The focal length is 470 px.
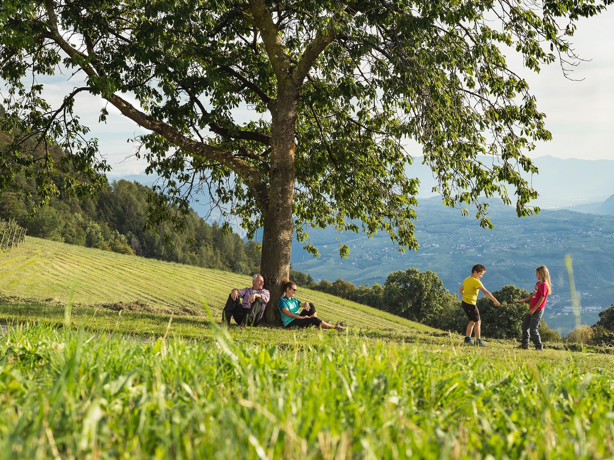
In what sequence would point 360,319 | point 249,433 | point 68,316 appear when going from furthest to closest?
1. point 360,319
2. point 68,316
3. point 249,433

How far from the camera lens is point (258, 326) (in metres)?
11.4

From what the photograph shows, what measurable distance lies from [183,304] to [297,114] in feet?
63.3

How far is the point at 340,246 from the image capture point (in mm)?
17016

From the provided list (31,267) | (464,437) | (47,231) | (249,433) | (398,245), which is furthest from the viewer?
(47,231)

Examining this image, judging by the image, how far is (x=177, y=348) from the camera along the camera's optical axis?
319 centimetres

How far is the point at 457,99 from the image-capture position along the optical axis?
1132 cm

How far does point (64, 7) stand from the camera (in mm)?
11953

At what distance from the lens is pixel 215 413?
2.02 meters

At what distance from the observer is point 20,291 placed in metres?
22.1

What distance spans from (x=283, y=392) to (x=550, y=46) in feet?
41.0

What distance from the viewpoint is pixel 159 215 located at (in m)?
17.0

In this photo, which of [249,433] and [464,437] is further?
[464,437]

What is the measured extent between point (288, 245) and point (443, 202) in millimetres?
4724

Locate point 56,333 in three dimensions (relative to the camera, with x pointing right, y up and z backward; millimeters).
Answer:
(-2253, -935, -4242)

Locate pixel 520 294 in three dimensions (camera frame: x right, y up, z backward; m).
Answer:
(23.29, -7.08, -51.53)

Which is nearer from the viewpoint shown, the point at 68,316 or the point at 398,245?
the point at 68,316

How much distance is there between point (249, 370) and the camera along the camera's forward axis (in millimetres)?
2623

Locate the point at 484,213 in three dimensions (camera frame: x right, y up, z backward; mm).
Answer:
(5044, 476, -13398)

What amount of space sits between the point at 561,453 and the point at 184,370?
6.14ft

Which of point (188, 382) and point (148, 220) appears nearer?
point (188, 382)

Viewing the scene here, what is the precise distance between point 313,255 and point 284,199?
7821 millimetres

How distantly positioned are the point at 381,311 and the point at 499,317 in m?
13.5
